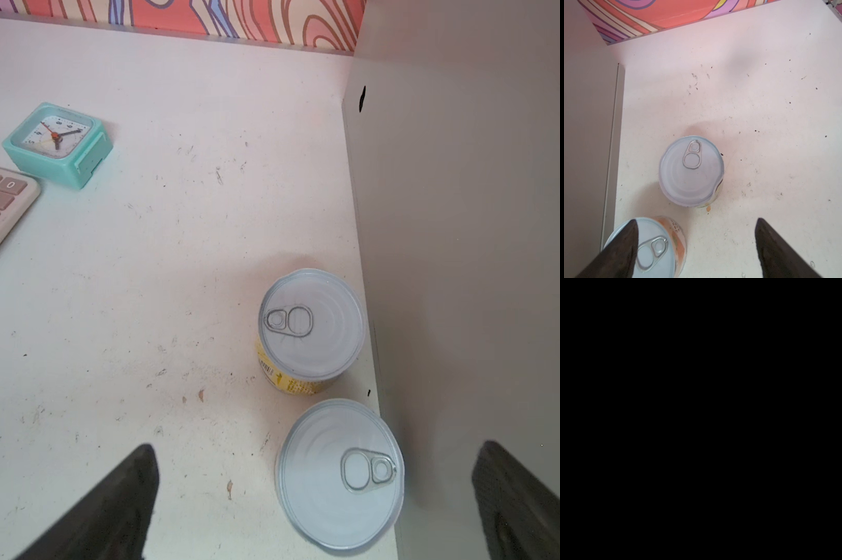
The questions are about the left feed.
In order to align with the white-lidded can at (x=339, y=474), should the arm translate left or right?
right
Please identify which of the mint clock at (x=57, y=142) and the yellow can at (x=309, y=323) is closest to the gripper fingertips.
the yellow can
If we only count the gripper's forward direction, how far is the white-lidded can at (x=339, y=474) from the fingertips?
6.9 cm
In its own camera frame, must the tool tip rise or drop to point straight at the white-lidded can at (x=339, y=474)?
down
